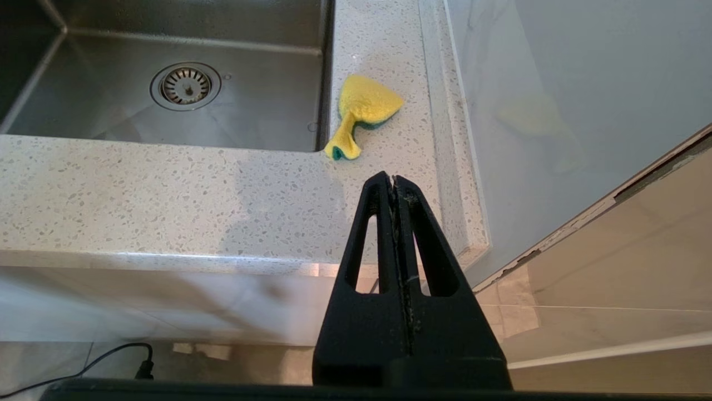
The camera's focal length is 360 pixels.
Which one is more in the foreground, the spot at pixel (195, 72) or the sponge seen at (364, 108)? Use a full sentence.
In this photo, of the spot at pixel (195, 72) and the sponge seen at (364, 108), the one closer to the camera is the sponge seen at (364, 108).

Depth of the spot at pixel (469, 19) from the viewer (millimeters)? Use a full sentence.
Looking through the camera, the spot at pixel (469, 19) is about 313mm away.

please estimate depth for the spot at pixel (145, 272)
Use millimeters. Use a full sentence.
The spot at pixel (145, 272) is at a depth of 305mm.

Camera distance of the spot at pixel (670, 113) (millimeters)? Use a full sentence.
From the lens, the spot at pixel (670, 113) is about 131mm away.

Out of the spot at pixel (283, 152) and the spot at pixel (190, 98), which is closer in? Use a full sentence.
Looking at the spot at pixel (283, 152) and the spot at pixel (190, 98), what sits nearer the lens is the spot at pixel (283, 152).

